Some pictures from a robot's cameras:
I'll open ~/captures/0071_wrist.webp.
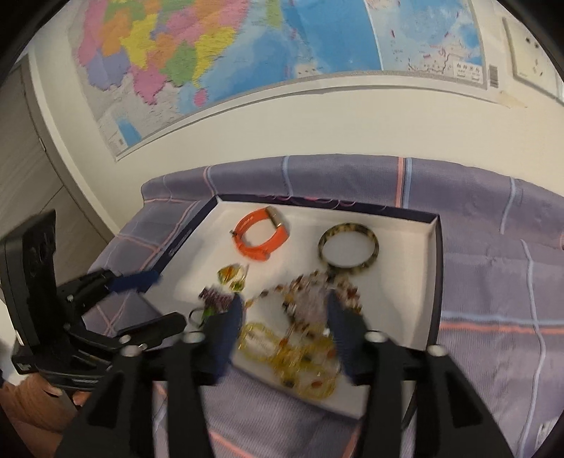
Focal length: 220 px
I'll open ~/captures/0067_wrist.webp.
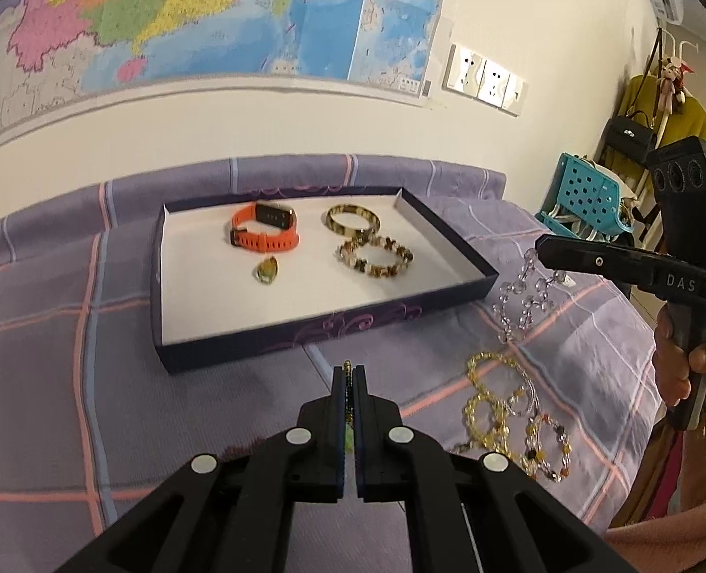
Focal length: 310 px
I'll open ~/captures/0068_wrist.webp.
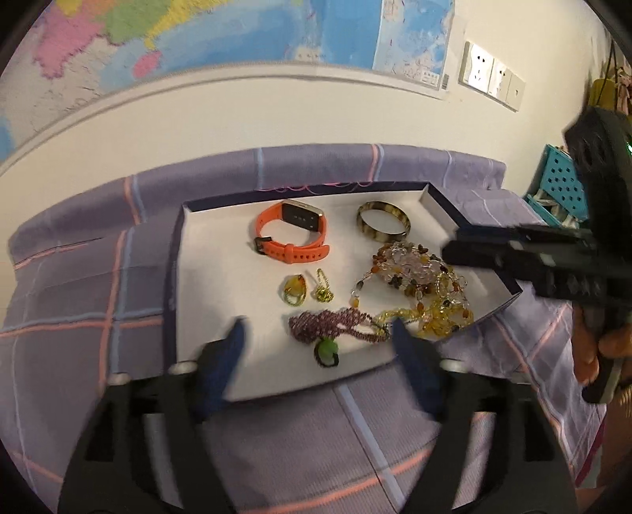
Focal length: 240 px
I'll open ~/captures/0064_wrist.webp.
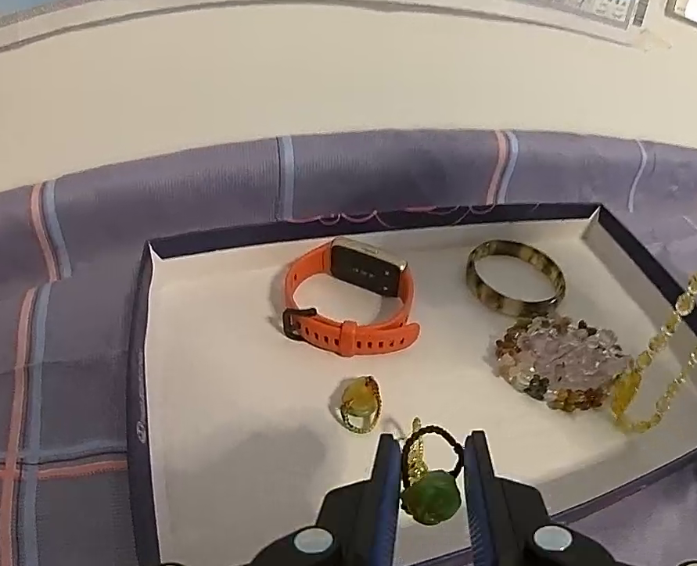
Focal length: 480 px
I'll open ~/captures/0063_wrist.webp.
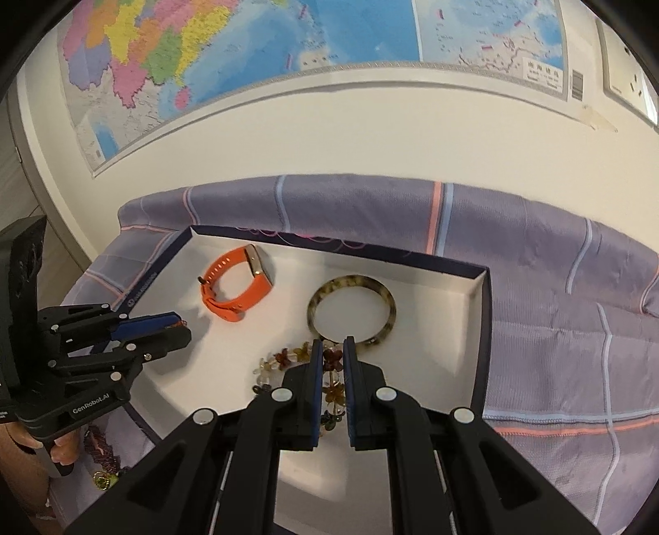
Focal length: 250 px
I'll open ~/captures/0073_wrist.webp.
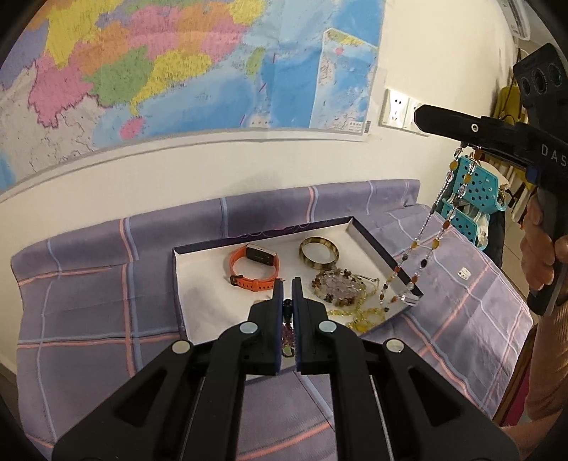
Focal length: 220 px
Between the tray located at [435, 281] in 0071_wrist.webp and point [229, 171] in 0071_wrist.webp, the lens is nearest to the tray located at [435, 281] in 0071_wrist.webp.
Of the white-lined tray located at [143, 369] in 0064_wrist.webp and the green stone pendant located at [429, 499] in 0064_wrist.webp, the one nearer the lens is the green stone pendant.
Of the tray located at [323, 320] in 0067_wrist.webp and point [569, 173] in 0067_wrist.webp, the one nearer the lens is the tray located at [323, 320] in 0067_wrist.webp.
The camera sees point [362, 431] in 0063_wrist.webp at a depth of 3 in.
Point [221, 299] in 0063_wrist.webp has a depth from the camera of 8 in.
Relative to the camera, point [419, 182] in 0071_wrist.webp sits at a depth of 9 in.
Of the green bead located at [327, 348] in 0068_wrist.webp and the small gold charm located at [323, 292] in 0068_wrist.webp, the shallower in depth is the green bead.
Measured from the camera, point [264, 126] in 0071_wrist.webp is 11 in away.
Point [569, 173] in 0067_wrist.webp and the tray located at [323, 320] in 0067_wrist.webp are 37 in apart.
